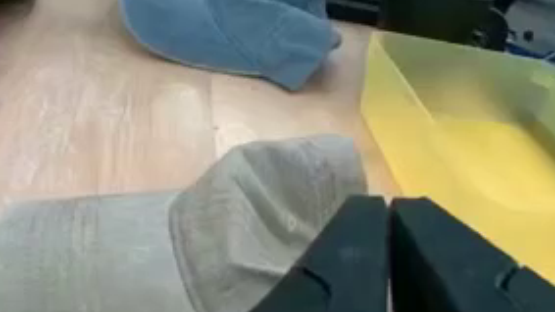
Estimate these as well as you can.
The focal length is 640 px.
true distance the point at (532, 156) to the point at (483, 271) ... 50.7 cm
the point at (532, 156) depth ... 54.0 cm
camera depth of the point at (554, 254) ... 34.4 cm
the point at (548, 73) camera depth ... 56.2 cm
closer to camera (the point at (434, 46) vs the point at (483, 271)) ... the point at (483, 271)
